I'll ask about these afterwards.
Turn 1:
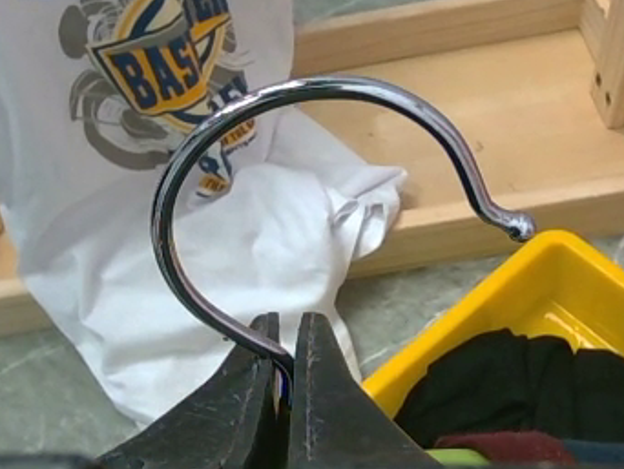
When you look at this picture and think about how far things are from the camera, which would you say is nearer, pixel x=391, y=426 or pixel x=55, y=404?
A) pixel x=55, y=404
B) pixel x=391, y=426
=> B
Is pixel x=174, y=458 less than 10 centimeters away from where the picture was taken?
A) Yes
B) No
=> A
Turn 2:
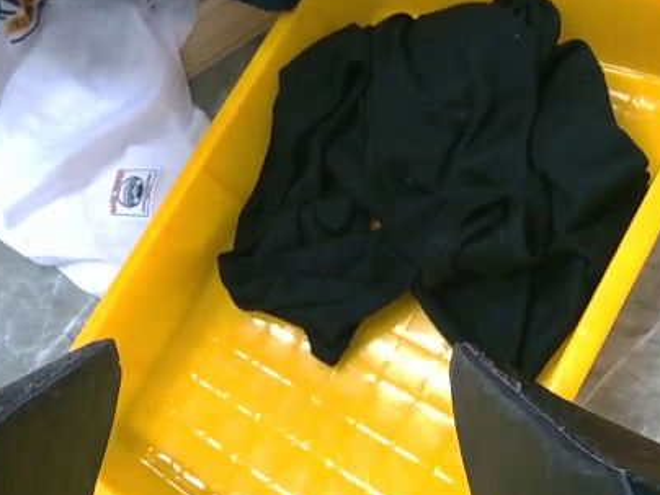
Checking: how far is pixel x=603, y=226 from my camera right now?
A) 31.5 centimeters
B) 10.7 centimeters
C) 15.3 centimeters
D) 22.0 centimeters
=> A
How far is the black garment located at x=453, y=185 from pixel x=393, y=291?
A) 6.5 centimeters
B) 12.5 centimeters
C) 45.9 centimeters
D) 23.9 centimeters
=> A
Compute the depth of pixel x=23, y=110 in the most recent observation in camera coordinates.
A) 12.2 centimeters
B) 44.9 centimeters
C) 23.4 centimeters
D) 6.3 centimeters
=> B
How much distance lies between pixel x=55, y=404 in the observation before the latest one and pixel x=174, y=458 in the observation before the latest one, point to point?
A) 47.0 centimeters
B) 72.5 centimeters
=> A
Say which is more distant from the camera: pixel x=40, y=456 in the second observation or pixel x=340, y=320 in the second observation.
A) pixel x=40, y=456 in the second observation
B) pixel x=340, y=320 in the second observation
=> B
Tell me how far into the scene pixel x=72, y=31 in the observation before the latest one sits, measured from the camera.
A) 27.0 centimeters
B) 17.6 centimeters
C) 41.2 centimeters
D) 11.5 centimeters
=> C
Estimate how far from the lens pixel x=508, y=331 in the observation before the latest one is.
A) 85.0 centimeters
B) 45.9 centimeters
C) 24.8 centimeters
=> B
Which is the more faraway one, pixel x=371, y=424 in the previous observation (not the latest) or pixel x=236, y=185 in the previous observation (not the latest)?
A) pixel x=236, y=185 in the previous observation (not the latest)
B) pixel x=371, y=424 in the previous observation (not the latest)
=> A
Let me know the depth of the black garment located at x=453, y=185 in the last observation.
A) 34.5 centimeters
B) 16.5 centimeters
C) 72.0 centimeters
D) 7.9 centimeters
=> A
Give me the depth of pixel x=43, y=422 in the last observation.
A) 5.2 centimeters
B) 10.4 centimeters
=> B
